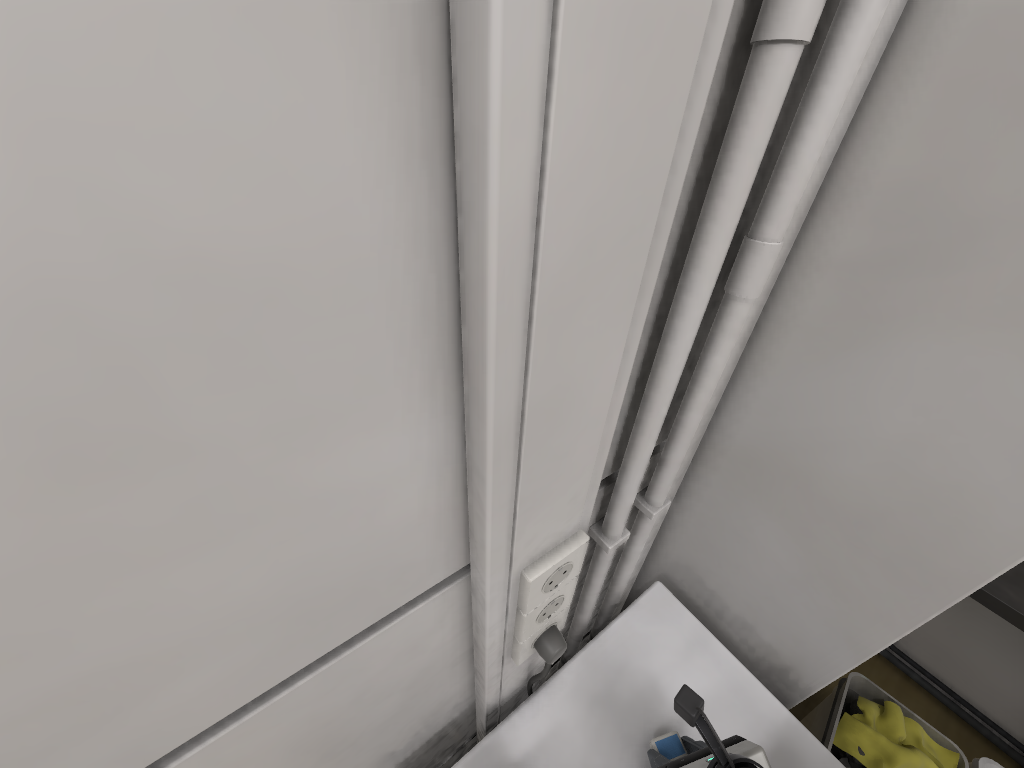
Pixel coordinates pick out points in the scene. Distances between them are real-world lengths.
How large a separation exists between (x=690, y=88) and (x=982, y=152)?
0.333 metres

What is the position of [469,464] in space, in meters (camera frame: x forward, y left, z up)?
(0.274, 0.031, -0.058)

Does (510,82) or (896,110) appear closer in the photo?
(510,82)

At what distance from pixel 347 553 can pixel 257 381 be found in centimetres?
14.7

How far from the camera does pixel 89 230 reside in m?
0.115

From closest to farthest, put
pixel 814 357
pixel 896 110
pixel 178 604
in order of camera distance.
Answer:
pixel 178 604
pixel 896 110
pixel 814 357

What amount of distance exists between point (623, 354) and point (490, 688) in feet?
1.656

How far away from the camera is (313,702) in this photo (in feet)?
1.070

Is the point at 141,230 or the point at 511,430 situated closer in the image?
the point at 141,230

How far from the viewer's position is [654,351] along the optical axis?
1.208 feet

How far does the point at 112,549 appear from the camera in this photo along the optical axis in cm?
16.6

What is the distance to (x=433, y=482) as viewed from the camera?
0.271 metres

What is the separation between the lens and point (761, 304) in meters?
0.471

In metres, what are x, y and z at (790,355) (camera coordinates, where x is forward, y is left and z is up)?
(0.473, -0.348, 0.036)

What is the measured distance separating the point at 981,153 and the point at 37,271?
1.919 ft

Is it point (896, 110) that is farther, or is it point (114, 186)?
point (896, 110)

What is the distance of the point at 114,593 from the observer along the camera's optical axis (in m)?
0.176

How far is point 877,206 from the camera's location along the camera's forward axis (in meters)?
0.370

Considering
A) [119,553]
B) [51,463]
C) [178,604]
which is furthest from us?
[178,604]

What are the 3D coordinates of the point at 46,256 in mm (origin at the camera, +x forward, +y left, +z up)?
(113, 138, 38)

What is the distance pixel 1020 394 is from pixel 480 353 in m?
0.485

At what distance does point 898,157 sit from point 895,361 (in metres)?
0.196

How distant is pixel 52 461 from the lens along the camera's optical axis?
13.8 cm
